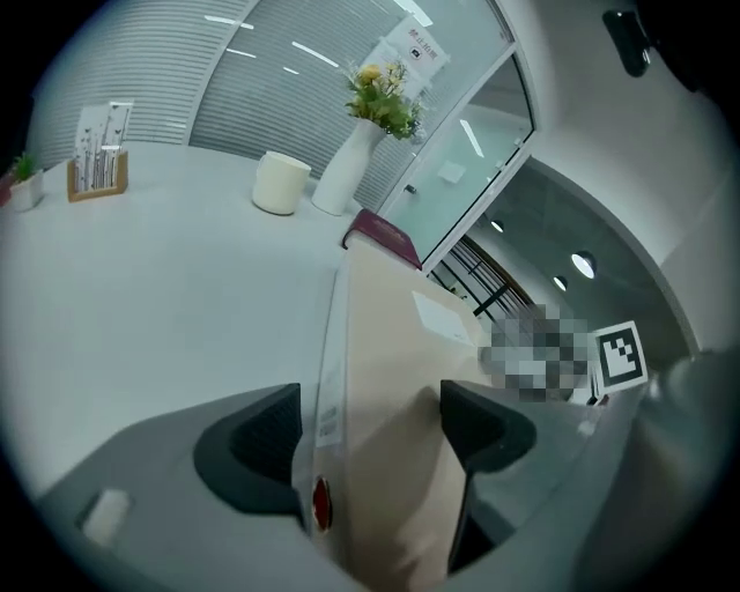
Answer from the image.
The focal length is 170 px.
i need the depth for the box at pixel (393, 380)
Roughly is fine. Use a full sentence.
In camera coordinates, the box at pixel (393, 380) has a depth of 9 cm.

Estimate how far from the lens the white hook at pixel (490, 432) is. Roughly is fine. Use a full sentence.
I can't spot any white hook.

